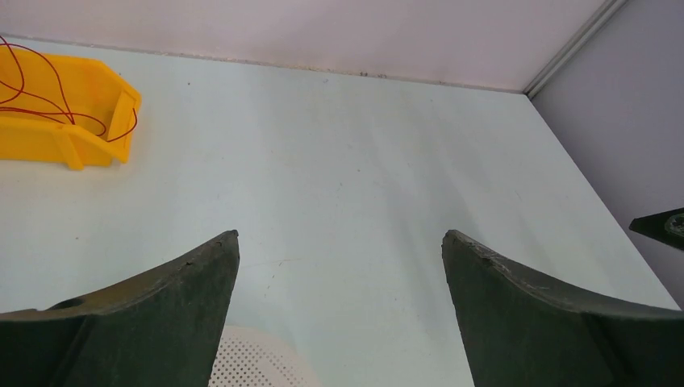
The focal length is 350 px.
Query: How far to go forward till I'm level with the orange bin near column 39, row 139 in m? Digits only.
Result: 0.207
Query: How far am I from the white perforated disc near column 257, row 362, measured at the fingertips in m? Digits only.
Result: 0.229
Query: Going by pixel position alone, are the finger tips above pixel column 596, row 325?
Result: yes
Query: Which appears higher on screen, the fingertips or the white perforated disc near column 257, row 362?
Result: the fingertips
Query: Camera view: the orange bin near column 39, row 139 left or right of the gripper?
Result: left
